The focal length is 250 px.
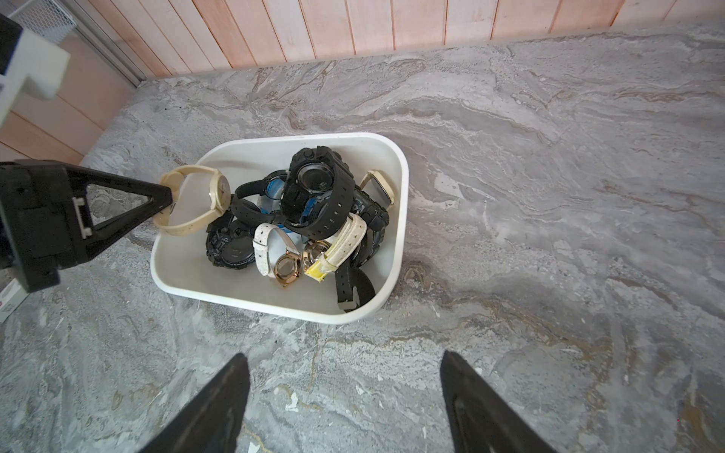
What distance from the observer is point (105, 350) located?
303mm

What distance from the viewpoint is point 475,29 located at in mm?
359

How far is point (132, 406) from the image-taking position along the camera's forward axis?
0.264 metres

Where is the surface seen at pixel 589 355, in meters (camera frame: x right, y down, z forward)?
(0.177, 0.090, 0.186)

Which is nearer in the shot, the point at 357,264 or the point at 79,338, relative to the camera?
the point at 357,264

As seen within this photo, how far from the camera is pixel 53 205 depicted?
0.155m

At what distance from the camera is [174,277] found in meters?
0.247

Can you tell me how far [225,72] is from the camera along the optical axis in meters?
0.511

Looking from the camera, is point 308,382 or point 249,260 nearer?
point 308,382

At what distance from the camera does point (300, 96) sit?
1.346 feet

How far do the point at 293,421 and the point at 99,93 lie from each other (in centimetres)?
71.7

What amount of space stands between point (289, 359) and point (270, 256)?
9.3cm

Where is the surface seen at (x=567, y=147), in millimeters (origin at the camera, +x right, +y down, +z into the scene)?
(222, -71, 255)

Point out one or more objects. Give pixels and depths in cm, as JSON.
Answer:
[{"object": "bare counter", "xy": [549, 196], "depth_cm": 23.9}]

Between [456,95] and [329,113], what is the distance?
0.569ft

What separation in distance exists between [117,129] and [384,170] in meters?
0.602

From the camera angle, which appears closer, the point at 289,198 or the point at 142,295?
the point at 289,198

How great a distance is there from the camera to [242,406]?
0.090 meters
